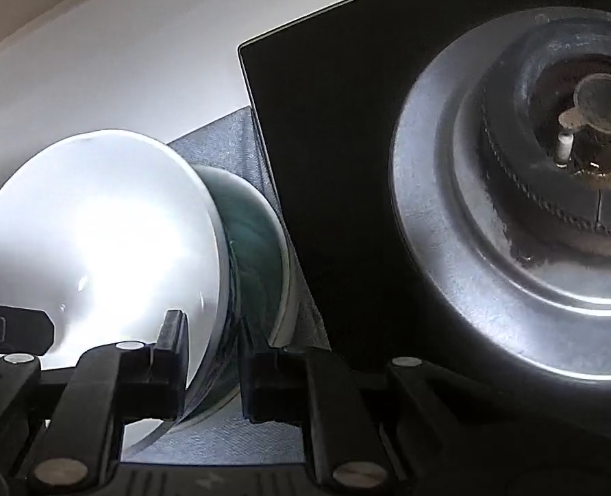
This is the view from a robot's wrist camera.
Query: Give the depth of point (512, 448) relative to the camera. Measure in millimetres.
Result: 66 millimetres
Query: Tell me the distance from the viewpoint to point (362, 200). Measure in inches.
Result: 8.2 inches
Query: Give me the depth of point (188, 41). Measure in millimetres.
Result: 291 millimetres
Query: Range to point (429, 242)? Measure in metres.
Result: 0.186 metres
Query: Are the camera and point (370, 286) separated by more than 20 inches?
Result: no
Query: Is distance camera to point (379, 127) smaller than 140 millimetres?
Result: no
